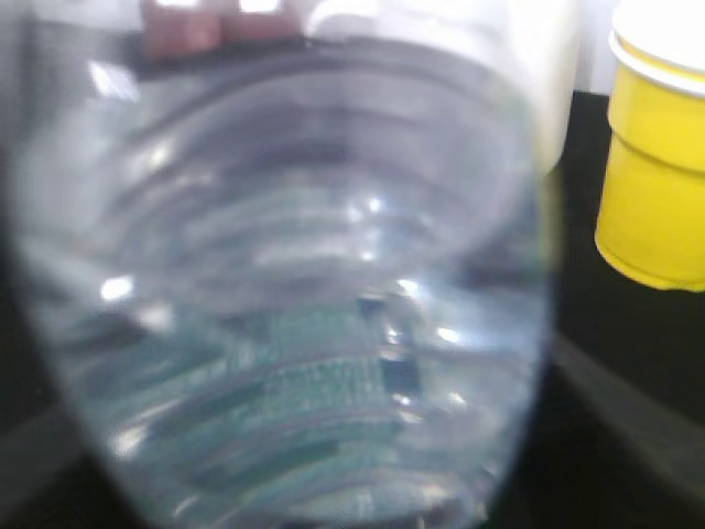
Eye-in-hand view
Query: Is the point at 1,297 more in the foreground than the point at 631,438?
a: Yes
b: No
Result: b
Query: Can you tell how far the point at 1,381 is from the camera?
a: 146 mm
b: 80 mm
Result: a
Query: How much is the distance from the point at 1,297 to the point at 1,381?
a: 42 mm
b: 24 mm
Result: a
